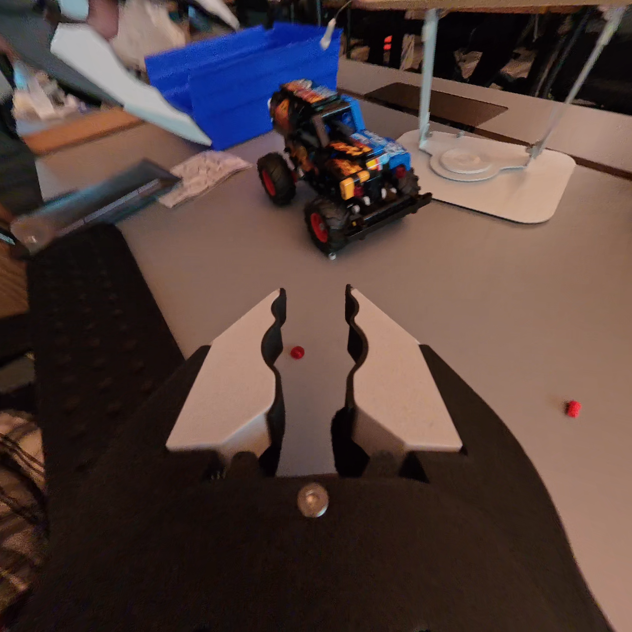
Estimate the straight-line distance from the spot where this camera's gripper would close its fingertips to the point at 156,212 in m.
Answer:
0.33

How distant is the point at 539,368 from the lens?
193 millimetres

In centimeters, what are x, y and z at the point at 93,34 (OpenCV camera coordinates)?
(-14.4, -18.2, 17.2)

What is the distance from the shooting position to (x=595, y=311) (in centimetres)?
21.4

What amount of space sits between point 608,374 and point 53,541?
0.36m

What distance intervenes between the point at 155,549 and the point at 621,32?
1616 millimetres

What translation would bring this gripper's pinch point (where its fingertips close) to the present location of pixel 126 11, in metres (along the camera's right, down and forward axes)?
(-0.438, -0.691, 0.461)

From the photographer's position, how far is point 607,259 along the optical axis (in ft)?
0.80

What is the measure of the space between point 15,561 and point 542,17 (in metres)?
2.80

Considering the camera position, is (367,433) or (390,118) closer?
(367,433)

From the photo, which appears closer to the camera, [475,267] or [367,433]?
[367,433]

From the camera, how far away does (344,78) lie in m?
0.62

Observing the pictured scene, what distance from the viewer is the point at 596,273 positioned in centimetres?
23.5

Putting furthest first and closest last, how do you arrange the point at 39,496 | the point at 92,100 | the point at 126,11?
the point at 126,11, the point at 39,496, the point at 92,100

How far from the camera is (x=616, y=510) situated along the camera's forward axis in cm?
14.5

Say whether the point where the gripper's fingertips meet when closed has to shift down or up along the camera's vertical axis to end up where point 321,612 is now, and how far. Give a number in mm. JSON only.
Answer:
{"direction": "down", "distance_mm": 57}

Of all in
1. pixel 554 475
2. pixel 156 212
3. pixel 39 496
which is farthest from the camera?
pixel 156 212

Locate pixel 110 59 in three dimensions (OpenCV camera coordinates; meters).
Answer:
(-0.140, -0.174, 0.180)

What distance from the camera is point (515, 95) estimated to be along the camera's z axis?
47.2 centimetres

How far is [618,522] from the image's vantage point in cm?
14.2

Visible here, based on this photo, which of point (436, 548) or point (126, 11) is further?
point (126, 11)

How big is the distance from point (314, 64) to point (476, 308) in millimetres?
496

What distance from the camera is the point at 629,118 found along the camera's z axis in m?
0.39

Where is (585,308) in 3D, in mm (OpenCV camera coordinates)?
(220, -6, 217)

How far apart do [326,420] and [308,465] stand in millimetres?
30

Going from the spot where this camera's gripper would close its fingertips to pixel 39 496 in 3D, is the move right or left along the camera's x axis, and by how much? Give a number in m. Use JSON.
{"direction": "left", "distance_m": 0.234}

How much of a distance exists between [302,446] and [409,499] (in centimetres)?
14.1
